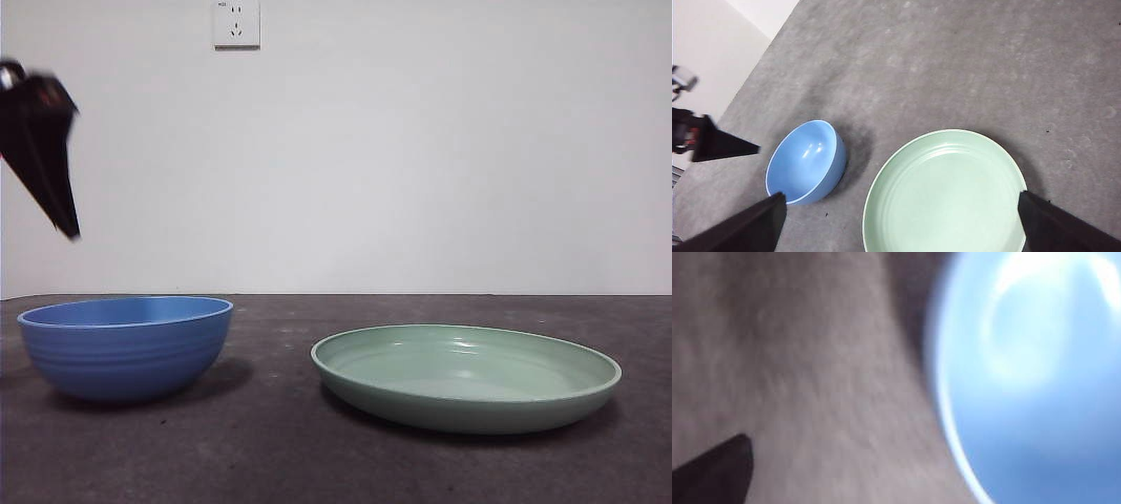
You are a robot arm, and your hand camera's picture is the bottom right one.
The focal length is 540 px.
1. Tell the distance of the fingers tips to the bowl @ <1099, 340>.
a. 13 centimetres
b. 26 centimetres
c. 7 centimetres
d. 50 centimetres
a
